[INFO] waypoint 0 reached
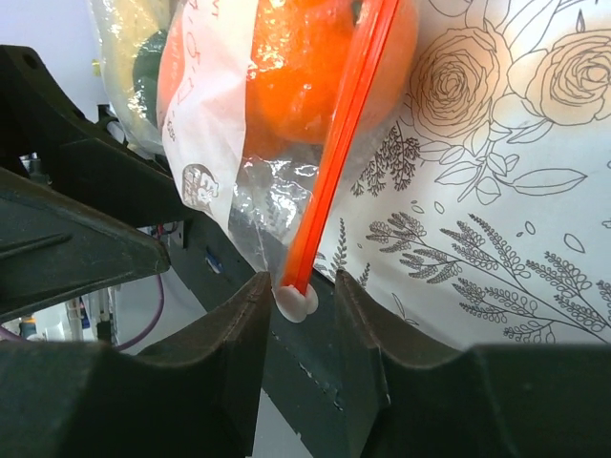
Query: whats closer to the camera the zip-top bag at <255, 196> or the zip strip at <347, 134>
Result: The zip strip.
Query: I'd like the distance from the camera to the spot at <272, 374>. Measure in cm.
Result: 27 cm.
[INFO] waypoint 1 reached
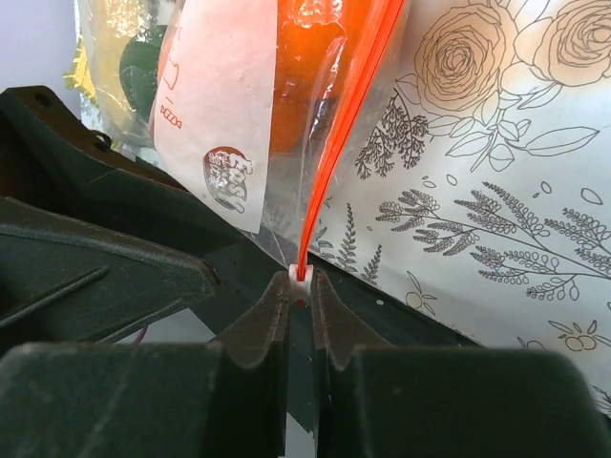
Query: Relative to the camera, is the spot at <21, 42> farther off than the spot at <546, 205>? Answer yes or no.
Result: Yes.
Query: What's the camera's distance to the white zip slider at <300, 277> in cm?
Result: 14 cm.
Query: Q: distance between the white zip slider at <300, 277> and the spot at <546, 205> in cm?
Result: 9 cm.
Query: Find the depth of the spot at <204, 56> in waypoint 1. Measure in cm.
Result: 12 cm.
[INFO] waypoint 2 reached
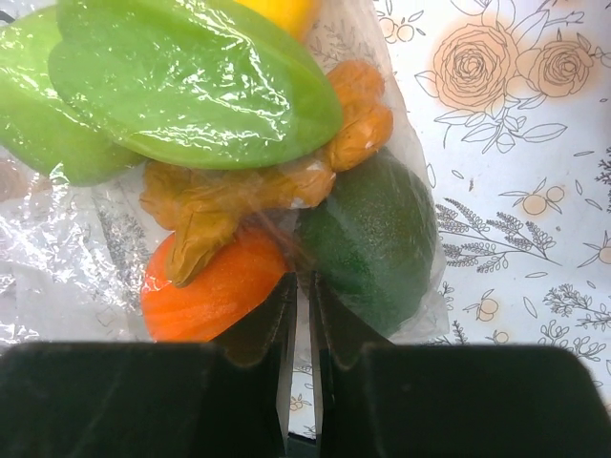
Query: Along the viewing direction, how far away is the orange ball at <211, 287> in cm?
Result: 15 cm.
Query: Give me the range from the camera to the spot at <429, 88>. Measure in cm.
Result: 19 cm.
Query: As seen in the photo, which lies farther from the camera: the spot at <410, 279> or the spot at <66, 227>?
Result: The spot at <66, 227>.
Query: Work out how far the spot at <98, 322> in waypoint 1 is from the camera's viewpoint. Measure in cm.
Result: 13 cm.
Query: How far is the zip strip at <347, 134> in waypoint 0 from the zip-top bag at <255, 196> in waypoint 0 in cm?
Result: 4 cm.
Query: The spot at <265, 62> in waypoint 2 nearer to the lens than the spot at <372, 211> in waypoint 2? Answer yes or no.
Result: Yes.
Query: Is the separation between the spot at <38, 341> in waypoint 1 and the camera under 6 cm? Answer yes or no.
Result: No.
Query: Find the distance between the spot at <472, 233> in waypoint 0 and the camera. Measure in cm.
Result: 14 cm.
